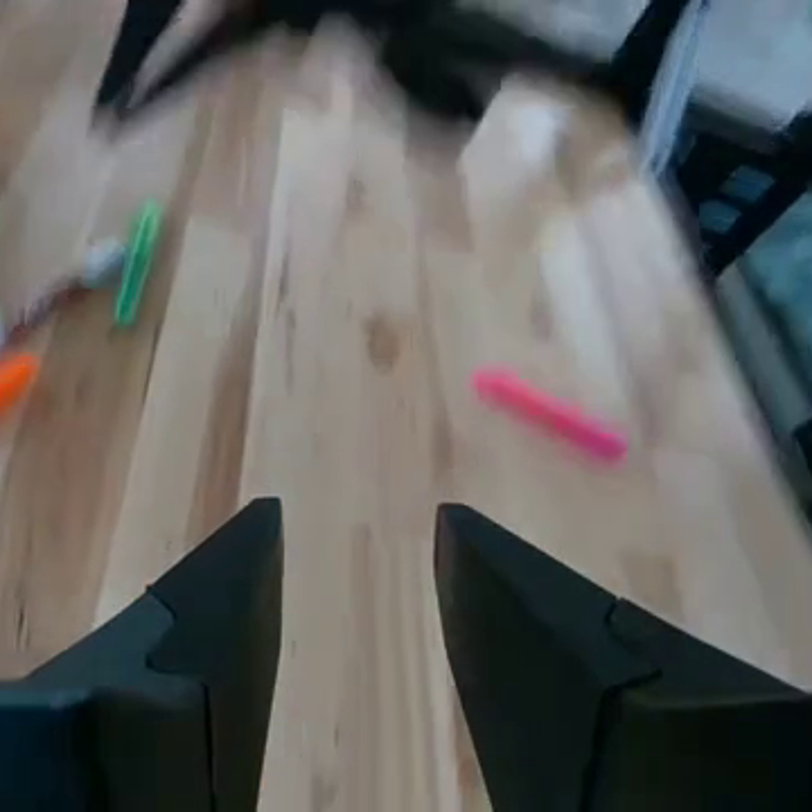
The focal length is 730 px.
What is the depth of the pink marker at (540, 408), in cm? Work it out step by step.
Actual size ≈ 8.7 cm
Edge pixels: (474, 374), (622, 450)
Size in the image = √((622 - 474)² + (450 - 374)²) = 166 px
Distance = focal length · actual size / size in the image = 730 · 8.7 / 166 = 38.3 cm
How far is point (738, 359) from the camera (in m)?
0.48
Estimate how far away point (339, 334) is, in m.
0.37
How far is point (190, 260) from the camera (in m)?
0.37
